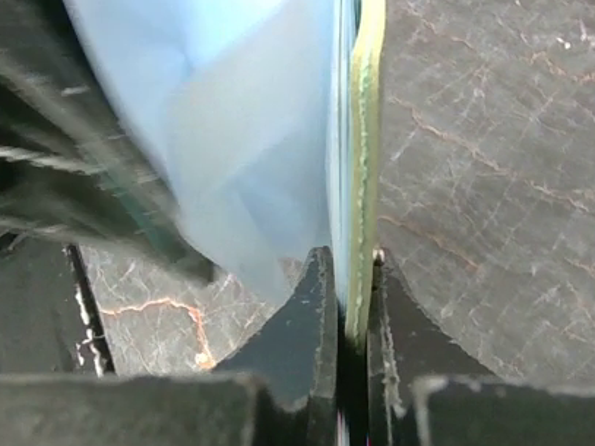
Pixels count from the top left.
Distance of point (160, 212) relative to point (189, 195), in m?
0.008 m
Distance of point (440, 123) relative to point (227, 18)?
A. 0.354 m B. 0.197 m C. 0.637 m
B
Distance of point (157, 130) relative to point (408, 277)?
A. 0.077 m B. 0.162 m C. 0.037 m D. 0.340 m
B
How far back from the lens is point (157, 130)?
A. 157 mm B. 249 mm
A
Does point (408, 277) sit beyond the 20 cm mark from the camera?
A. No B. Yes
B
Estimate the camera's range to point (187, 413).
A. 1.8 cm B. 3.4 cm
B
